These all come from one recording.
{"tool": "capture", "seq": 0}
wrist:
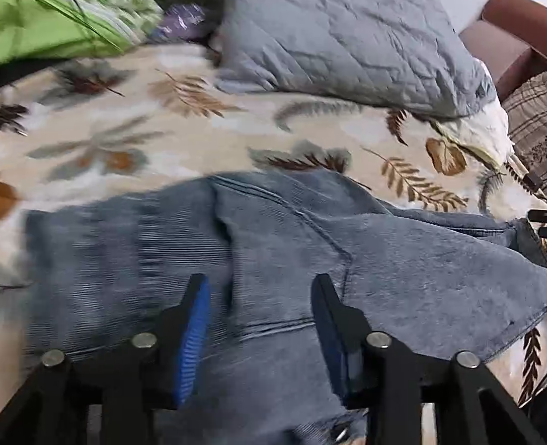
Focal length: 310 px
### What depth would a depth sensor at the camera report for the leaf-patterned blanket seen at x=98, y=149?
~30.8 centimeters

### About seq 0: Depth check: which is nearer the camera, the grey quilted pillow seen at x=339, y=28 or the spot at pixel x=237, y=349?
the spot at pixel x=237, y=349

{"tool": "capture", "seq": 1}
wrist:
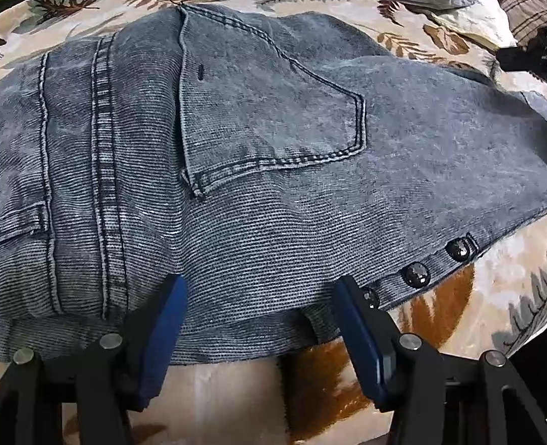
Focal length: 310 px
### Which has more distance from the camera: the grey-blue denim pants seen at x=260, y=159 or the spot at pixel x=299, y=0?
the spot at pixel x=299, y=0

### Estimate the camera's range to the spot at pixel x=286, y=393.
~11.6 centimeters

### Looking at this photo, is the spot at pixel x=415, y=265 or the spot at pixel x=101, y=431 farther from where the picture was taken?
the spot at pixel x=415, y=265

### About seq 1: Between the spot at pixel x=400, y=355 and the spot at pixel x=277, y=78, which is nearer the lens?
the spot at pixel x=400, y=355

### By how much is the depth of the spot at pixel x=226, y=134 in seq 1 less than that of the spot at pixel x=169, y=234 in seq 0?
5.9 centimeters

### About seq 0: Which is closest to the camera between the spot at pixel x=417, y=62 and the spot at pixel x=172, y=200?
the spot at pixel x=172, y=200

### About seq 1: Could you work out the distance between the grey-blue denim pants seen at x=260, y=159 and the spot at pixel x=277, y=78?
~7.4 centimeters

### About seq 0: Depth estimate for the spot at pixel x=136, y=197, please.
~20.9 centimeters

